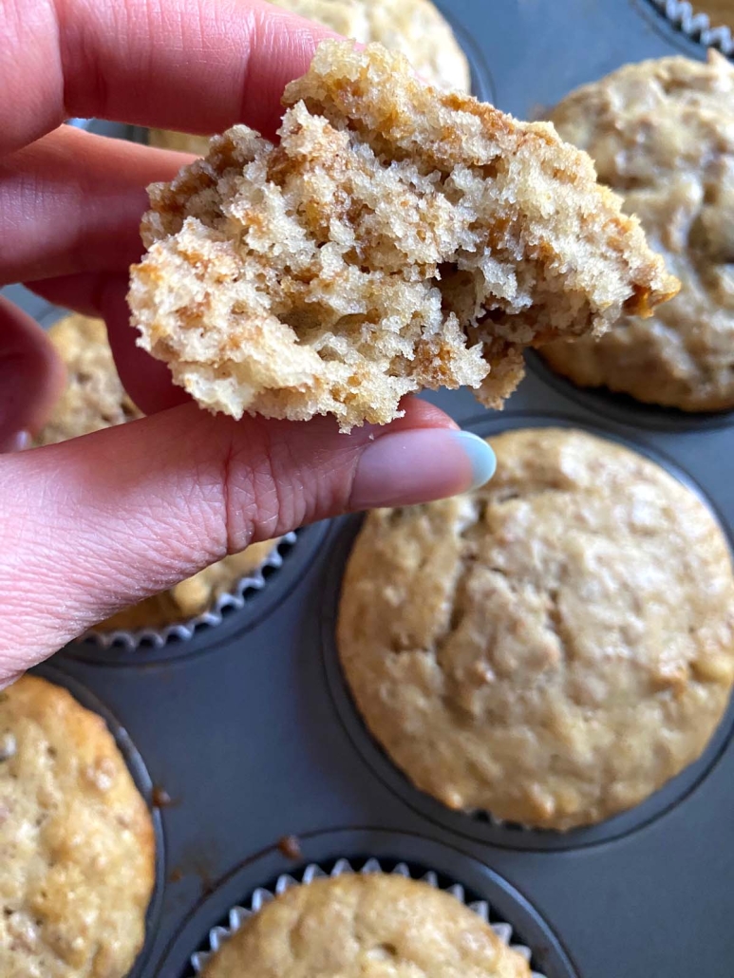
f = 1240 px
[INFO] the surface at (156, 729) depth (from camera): 9.2 inches
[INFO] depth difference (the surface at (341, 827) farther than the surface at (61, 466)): 2.5 inches
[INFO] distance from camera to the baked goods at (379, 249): 6.4 inches
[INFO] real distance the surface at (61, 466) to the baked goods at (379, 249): 2.0 inches
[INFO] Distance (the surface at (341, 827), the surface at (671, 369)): 4.2 inches
